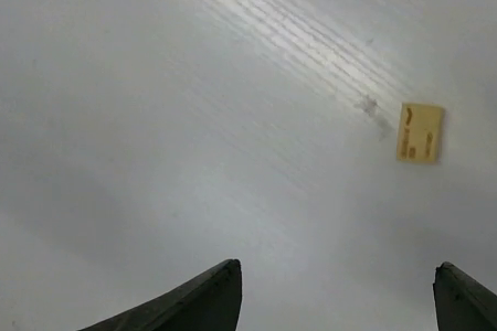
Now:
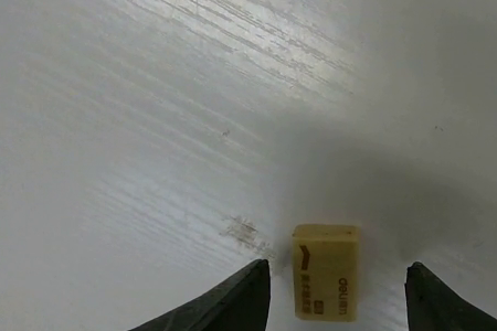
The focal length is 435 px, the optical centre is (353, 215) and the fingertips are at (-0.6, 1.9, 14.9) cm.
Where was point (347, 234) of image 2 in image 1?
[435, 107]
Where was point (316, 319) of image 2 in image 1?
[409, 161]
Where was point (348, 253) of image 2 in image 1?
[435, 116]
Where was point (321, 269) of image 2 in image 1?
[417, 125]
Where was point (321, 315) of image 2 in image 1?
[413, 158]
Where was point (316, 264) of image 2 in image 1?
[414, 121]
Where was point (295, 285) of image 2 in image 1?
[399, 137]
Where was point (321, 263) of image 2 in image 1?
[418, 120]
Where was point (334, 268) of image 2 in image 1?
[426, 125]
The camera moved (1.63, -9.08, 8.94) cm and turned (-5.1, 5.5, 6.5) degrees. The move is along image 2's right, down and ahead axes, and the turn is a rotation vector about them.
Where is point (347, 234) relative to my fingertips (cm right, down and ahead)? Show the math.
Same point in image 1: (435, 107)
Lens distortion: small
With the camera's turn undone = (435, 107) rotated by (5.1, -5.5, -6.5) degrees = (379, 60)
Parallax in y = 60 - 234 = -174 px
Pixels from centre = 60 - 215 = -155 px
Depth = (focal length * move down - pixels from centre * move ahead) / parallax = (435 * (-9.08) - (-155) * 8.94) / (-174) = (-3949.8 - (-1385.7)) / (-174) = -2564.1 / (-174) = 14.7 cm
Right of the camera = (x - centre x) * depth / focal length = (347 - 353) * 14.7 / 435 = -0.2 cm
Down from the camera = (y - centre y) * depth / focal length = (234 - 215) * 14.7 / 435 = 0.6 cm
Offset = (right, down, depth) - fingertips = (-0.2, 0.6, 14.7) - (-0.6, 1.9, 14.9) = (0.4, -1.3, -0.2) cm
If I closed now, would that point be between the fingertips? maybe
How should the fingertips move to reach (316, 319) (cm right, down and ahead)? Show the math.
Same point in image 1: (409, 161)
Lens distortion: small
With the camera's turn undone = (409, 161) rotated by (5.1, -5.5, -6.5) degrees = (359, 118)
Parallax in y = 118 - 319 = -201 px
Pixels from centre = 118 - 215 = -97 px
Depth = (focal length * move down - pixels from centre * move ahead) / parallax = (435 * (-9.08) - (-97) * 8.94) / (-201) = (-3949.8 - (-867.18)) / (-201) = -3082.62 / (-201) = 15.3 cm
Right of the camera = (x - centre x) * depth / focal length = (316 - 353) * 15.3 / 435 = -1.3 cm
Down from the camera = (y - centre y) * depth / focal length = (319 - 215) * 15.3 / 435 = 3.7 cm
Offset = (right, down, depth) - fingertips = (-1.3, 3.7, 15.3) - (-0.6, 1.9, 14.9) = (-0.7, 1.8, 0.4) cm
If I closed now, would that point be between the fingertips? maybe
